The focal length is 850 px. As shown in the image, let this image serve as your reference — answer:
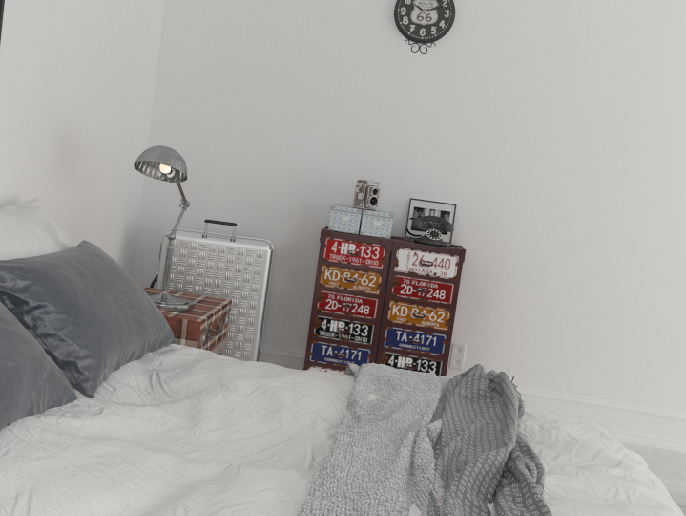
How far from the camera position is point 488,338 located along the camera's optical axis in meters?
4.72

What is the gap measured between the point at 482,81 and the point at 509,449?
284cm

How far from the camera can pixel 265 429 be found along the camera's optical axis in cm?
232

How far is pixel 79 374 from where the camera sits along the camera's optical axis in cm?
227

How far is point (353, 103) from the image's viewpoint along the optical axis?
15.3 feet

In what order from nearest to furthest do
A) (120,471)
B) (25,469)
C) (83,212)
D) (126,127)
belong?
1. (25,469)
2. (120,471)
3. (83,212)
4. (126,127)

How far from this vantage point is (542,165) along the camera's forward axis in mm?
4613

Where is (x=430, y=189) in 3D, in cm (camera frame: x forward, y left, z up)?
(466, -48, 37)

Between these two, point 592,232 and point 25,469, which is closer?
point 25,469

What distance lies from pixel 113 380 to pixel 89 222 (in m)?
1.76

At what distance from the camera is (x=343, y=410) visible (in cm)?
252

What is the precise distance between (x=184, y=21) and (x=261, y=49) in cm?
47

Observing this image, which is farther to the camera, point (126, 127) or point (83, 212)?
point (126, 127)

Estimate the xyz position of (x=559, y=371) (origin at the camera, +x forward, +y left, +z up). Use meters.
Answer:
(4.71, -1.18, -0.62)

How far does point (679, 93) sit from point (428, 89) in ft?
4.29

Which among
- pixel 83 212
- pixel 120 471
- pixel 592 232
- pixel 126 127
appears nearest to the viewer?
pixel 120 471

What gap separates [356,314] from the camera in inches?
176

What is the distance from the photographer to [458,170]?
464 centimetres

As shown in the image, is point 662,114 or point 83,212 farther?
point 662,114

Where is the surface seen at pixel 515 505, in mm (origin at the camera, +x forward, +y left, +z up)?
(1888, -377, -540)

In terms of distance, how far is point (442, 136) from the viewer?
4633 mm

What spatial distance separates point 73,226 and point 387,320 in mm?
1667

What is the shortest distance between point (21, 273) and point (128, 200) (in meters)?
2.28
